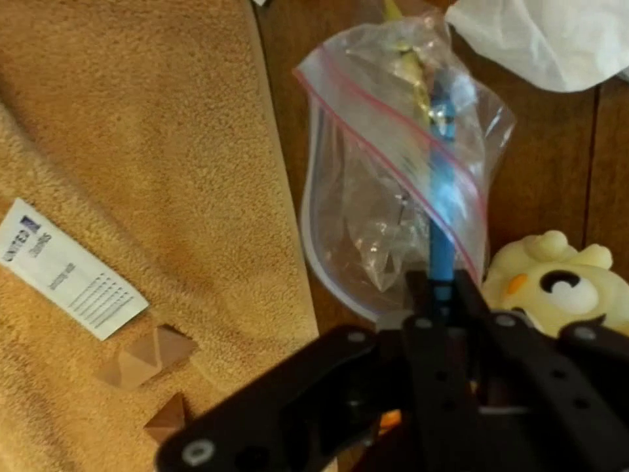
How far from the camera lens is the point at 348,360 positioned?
4.33 inches

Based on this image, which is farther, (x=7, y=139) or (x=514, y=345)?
(x=7, y=139)

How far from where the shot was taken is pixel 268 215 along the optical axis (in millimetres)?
268

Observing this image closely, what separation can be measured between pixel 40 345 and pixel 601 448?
32.0 centimetres

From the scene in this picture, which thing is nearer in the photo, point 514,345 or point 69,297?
point 514,345

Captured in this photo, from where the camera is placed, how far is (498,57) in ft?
0.611

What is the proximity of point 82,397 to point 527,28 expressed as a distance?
0.327 m

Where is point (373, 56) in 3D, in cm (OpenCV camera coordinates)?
(2.0, -5.9, 15.8)

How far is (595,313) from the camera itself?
0.581 feet

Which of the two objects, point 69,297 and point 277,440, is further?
point 69,297

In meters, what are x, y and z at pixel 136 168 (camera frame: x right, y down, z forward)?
(-0.094, -0.036, 0.265)

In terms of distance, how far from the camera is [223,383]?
308 millimetres

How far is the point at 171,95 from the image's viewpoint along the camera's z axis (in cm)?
24.8

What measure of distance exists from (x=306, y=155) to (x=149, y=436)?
0.222 m

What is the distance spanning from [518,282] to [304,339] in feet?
0.457

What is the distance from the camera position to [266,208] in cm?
26.7

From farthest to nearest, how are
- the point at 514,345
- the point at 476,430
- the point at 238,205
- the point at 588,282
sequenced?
the point at 238,205 > the point at 588,282 > the point at 514,345 > the point at 476,430

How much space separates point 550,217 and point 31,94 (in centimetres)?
28.0

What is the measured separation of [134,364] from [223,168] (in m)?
0.125

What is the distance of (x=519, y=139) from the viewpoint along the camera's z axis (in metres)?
0.244

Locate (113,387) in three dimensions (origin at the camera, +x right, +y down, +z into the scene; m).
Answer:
(-0.128, 0.097, 0.318)

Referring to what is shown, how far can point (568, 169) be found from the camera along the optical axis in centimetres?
24.7

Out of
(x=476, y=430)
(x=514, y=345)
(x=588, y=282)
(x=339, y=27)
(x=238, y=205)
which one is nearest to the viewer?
(x=476, y=430)
